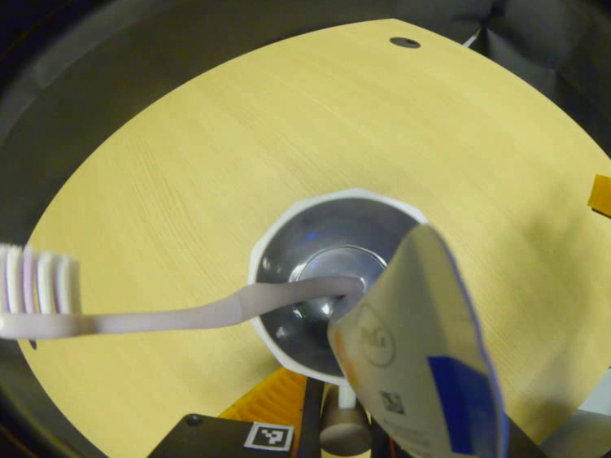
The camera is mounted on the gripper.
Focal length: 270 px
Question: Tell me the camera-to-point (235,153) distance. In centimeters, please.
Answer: About 26 cm.

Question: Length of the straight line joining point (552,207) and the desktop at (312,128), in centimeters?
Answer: It comes to 31 cm.

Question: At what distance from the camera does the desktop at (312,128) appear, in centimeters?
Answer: Estimated at 26 cm.

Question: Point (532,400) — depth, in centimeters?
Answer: Maybe 14 cm.

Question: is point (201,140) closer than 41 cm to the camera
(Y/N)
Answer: Y

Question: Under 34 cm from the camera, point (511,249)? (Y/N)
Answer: Y

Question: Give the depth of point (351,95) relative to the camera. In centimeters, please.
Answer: It's about 28 cm away.

